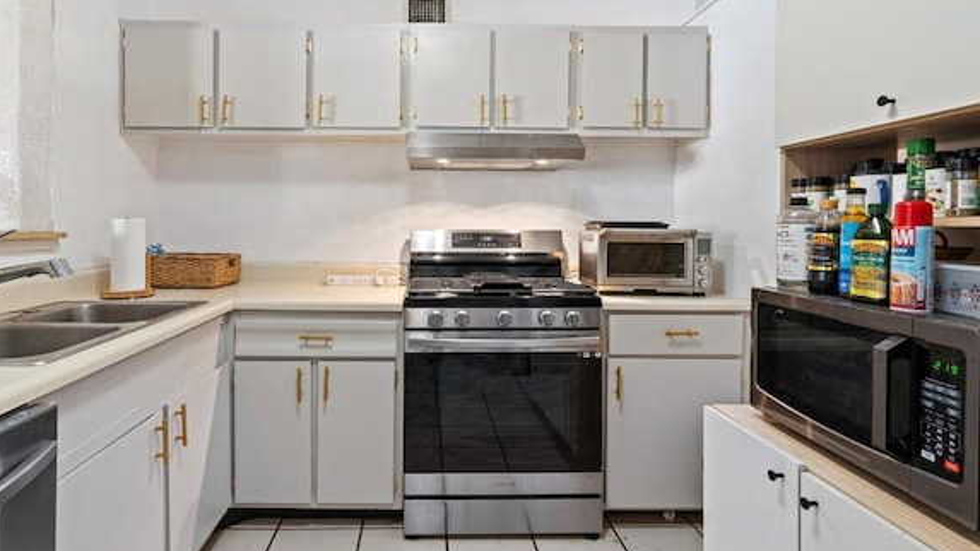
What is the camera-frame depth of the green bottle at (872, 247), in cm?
115.8
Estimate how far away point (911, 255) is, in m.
1.062
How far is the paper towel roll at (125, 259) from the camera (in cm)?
229.1
